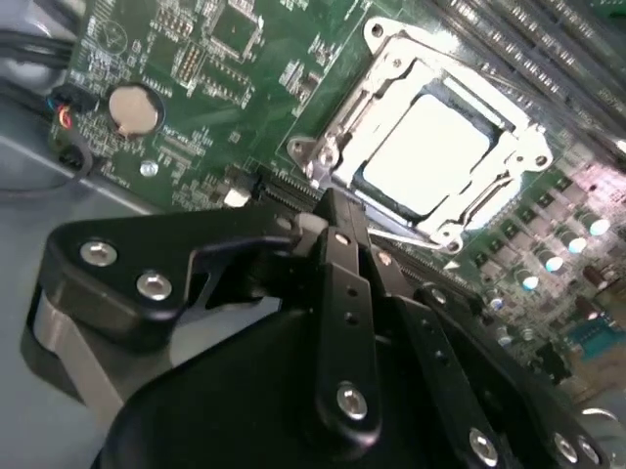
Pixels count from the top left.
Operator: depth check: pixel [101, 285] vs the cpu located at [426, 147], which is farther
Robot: cpu located at [426, 147]
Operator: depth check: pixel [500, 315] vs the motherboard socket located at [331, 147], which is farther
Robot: pixel [500, 315]
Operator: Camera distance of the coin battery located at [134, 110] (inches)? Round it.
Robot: 6
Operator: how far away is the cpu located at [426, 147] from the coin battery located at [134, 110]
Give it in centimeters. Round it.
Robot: 12
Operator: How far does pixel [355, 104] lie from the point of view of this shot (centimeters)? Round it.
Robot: 16
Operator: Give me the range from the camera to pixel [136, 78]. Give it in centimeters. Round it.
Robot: 16
